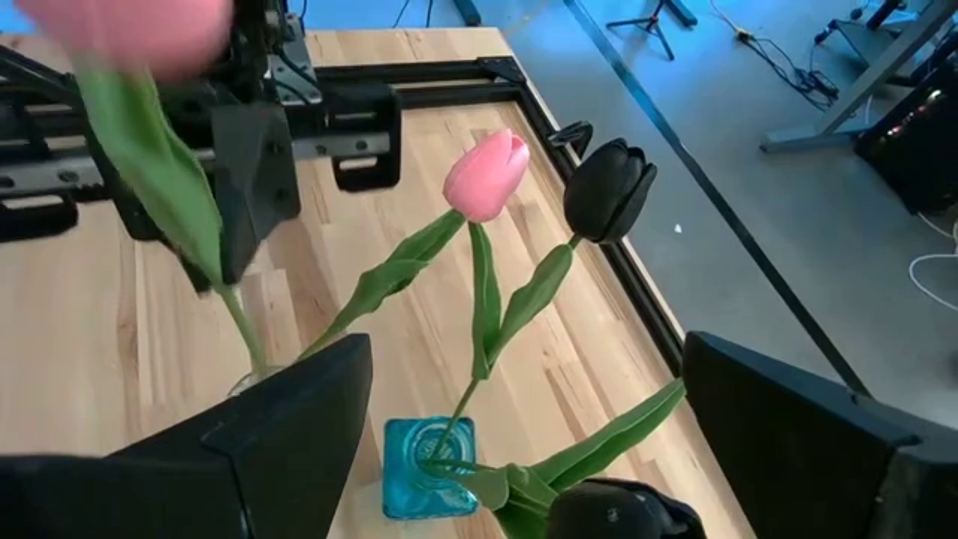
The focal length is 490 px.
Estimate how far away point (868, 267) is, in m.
2.015
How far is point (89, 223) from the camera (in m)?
0.478
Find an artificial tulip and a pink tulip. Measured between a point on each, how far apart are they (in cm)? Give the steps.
Artificial tulip: pixel (609, 181), depth ≈ 21.1 cm
Pink tulip: pixel (484, 178), depth ≈ 22.1 cm
Gap in the image plane ≈ 5.5 cm
Depth gap = 22.1 - 21.1 = 1.0 cm
Total distance = √(gap in the image plane² + depth gap²) = √(5.5² + 1.0²) = 5.6 cm
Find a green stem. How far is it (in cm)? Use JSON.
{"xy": [470, 391], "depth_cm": 29.6}
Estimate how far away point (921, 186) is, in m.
2.251
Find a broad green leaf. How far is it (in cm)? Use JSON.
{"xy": [580, 461], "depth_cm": 22.5}
